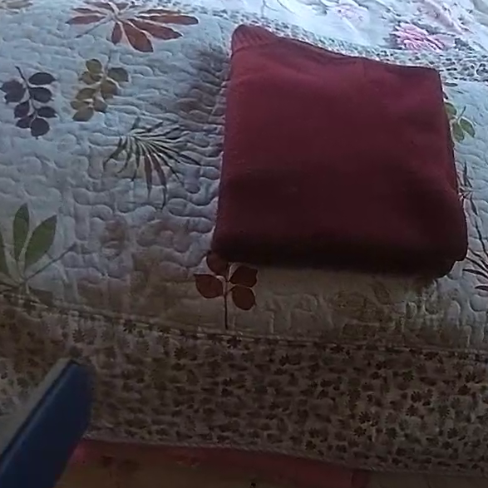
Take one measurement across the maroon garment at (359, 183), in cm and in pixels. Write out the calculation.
Actual span ≈ 23.2 cm
Edge pixels: (221, 163), (461, 198)
Apparent span = sqrt((461 - 221)^2 + (198 - 163)^2) = 243 px
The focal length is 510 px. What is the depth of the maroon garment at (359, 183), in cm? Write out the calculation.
Depth = focal length * actual span / apparent span = 510 * 23.2 / 243 = 48.7 cm
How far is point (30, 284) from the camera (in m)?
0.428
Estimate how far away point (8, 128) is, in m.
0.462
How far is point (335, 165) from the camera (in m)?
0.478
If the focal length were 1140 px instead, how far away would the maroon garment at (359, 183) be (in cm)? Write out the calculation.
Depth = focal length * actual span / apparent span = 1140 * 23.2 / 243 = 108.8 cm
